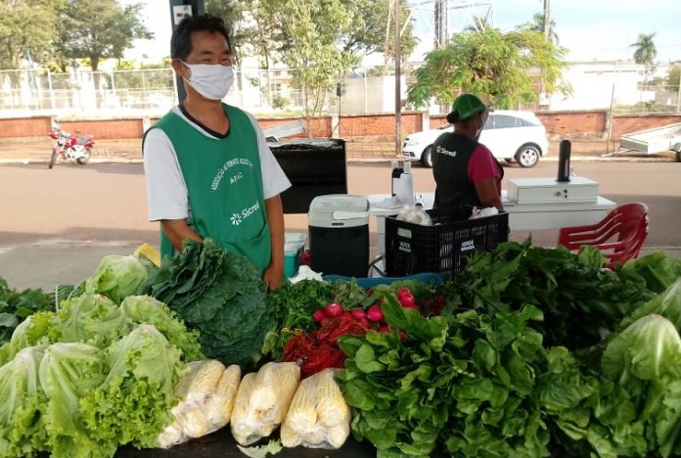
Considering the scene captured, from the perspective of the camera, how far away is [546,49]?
19.1 m

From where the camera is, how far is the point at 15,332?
2056 millimetres

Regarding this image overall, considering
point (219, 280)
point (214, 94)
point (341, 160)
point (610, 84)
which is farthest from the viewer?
point (610, 84)

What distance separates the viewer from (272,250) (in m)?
2.92

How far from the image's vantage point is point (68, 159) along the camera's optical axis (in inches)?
746

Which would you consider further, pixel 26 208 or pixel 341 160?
pixel 26 208

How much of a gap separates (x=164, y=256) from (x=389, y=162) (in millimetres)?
15540

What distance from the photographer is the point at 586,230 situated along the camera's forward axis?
5.32 metres

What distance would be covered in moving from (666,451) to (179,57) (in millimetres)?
2467

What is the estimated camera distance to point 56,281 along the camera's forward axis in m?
6.89

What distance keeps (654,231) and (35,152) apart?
2153cm

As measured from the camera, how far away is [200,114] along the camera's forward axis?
2644 millimetres

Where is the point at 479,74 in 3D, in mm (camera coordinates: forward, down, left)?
(18893, -5162, -4665)

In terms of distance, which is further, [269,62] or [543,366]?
[269,62]

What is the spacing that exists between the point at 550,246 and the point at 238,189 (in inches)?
252

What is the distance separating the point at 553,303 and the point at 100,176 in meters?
16.3

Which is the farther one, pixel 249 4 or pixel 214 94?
pixel 249 4

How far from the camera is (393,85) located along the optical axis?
2525cm

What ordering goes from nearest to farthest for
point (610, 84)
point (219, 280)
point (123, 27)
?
1. point (219, 280)
2. point (610, 84)
3. point (123, 27)

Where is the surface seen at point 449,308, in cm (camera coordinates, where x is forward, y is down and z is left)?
(207, 29, -40)

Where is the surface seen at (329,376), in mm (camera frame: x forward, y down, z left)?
(1897, 497, 38)

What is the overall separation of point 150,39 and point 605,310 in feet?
147

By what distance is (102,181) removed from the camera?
1529cm
